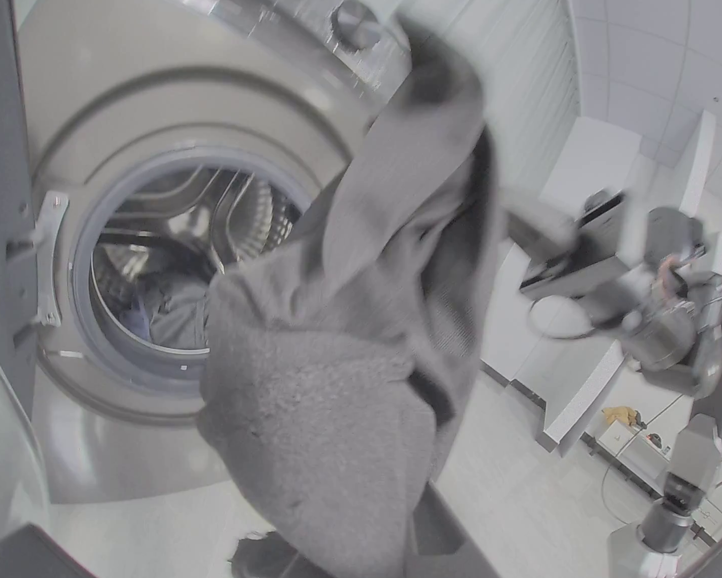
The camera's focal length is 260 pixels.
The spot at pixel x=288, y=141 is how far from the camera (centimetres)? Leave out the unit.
26.3
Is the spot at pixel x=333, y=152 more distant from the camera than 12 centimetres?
Yes
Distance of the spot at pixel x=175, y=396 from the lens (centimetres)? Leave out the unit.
30.9
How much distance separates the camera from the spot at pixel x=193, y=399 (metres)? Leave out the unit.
0.331
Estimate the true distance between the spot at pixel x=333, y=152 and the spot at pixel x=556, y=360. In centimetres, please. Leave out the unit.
265.2
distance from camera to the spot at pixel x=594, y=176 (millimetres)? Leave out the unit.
1857
